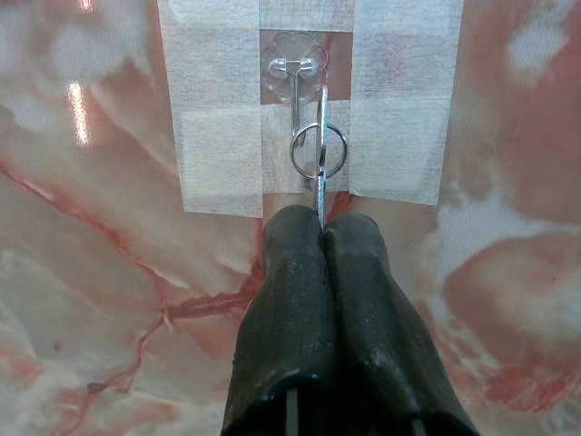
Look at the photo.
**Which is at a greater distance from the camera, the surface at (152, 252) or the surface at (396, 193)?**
surface at (152, 252)

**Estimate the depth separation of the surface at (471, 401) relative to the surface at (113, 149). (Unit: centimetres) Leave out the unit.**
4.3

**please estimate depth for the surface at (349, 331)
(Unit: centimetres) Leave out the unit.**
6.5

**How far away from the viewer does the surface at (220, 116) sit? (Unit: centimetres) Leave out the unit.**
12.8

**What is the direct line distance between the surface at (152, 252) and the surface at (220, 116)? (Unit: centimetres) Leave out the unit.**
6.8

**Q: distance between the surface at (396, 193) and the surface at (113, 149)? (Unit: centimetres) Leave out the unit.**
10.6

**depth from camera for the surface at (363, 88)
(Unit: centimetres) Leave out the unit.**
11.9

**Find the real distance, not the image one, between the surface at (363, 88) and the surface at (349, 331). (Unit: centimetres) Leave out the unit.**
8.3

